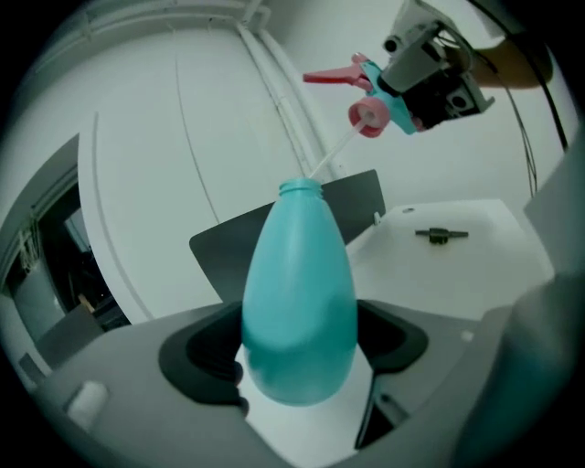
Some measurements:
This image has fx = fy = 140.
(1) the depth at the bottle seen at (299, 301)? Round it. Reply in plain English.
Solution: 0.07 m.
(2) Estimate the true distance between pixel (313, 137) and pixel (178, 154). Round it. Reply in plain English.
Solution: roughly 0.75 m
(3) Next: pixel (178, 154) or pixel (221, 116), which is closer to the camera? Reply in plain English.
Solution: Going with pixel (178, 154).
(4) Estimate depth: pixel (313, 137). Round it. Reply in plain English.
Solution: Estimated at 0.77 m.
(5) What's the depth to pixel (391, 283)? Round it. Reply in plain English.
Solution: 0.26 m.
